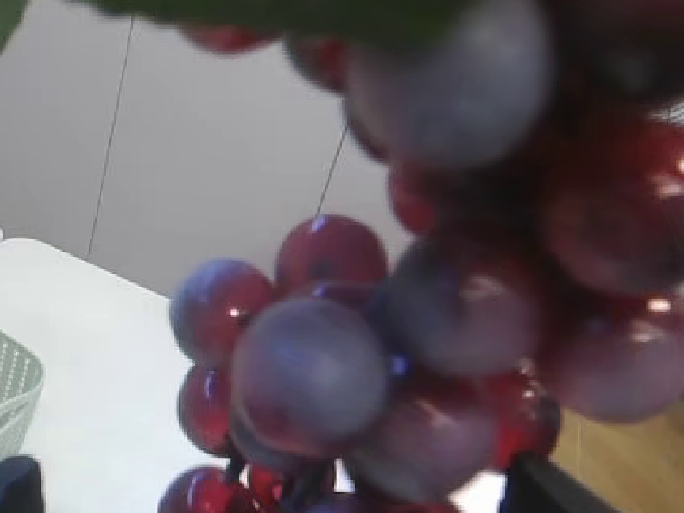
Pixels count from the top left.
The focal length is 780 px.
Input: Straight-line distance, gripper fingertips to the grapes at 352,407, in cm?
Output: Roughly 3.5 centimetres.
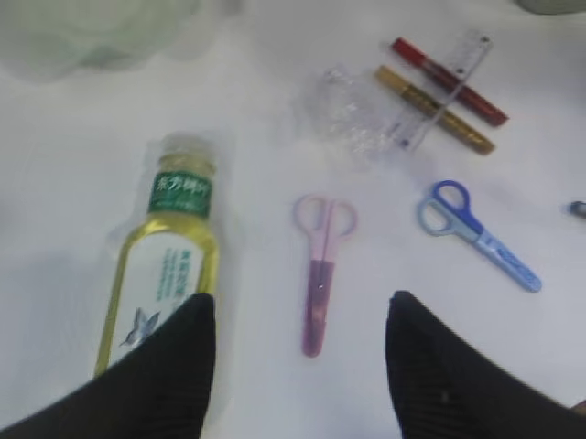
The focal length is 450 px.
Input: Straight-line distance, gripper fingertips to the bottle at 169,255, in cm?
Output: Roughly 16.7 centimetres.
